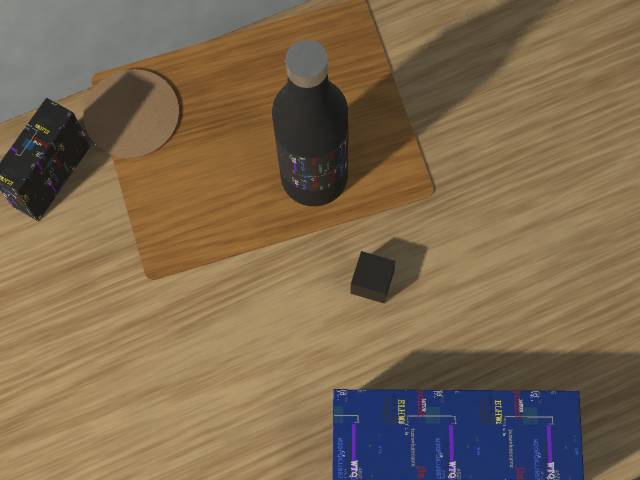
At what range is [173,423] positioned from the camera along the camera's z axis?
3.531 feet

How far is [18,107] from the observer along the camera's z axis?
185.4 cm

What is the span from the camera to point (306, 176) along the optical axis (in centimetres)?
106.2

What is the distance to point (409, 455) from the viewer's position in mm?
993

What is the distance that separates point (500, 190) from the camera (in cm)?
113.5

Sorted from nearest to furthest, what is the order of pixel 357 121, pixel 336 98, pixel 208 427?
pixel 336 98 < pixel 208 427 < pixel 357 121

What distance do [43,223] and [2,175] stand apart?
8.0 centimetres

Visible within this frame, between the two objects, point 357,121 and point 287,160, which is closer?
point 287,160

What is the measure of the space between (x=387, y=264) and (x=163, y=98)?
260mm

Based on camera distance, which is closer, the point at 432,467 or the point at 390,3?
the point at 432,467

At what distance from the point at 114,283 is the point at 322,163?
220 millimetres

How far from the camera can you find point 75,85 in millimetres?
1865

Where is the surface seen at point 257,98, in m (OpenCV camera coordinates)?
(-0.057, -0.128, 1.165)

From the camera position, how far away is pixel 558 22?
118.5 centimetres

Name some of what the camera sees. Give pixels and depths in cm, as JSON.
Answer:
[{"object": "bottle", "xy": [311, 128], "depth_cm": 98.4}, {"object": "coaster", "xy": [131, 114], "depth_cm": 115.8}]

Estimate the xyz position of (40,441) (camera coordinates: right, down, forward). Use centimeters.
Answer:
(-23.3, 16.8, 107.4)

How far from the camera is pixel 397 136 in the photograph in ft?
3.774

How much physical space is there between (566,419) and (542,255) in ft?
0.562
